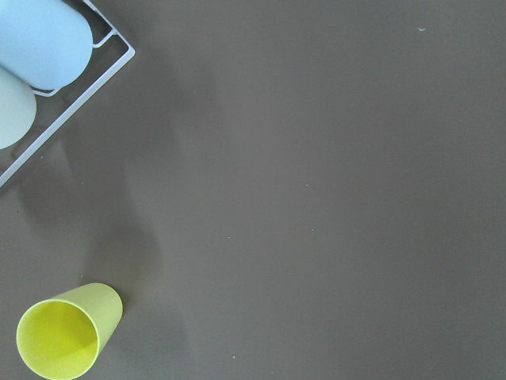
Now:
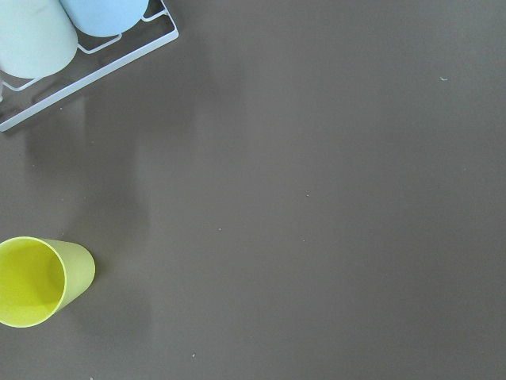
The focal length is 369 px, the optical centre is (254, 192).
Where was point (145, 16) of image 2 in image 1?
[95, 42]
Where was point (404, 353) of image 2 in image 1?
[427, 311]
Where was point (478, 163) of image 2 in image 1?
[471, 110]
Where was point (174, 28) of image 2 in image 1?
[129, 47]
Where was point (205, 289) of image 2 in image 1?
[227, 295]
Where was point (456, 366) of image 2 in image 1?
[479, 312]
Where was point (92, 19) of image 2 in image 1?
[42, 75]
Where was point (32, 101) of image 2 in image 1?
[13, 156]
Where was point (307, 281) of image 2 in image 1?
[322, 266]
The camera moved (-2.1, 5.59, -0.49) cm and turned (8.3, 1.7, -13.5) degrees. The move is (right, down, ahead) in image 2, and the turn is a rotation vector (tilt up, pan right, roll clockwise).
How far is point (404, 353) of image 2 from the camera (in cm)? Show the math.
Same point in image 1: (427, 311)
Lens distortion: small
With the camera's turn undone = (427, 311) rotated by (-8.3, -1.7, 13.5) degrees = (384, 410)
Disparity in y = 410 - 353 = 57 px
Pixels from centre = 410 - 192 = 218 px
Depth = (focal length · move down - pixels from centre · move ahead) / disparity = (369 · 5.59 - 218 · (-0.49)) / 57 = (2062.71 - (-106.82)) / 57 = 2169.53 / 57 = 38.1 cm
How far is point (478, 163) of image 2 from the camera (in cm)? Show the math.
Same point in image 1: (471, 110)
Lens distortion: small
With the camera's turn undone = (471, 110) rotated by (-8.3, -1.7, 13.5) degrees = (461, 215)
Disparity in y = 215 - 163 = 52 px
Pixels from centre = 215 - 192 = 23 px
Depth = (focal length · move down - pixels from centre · move ahead) / disparity = (369 · 5.59 - 23 · (-0.49)) / 52 = (2062.71 - (-11.27)) / 52 = 2073.98 / 52 = 39.9 cm
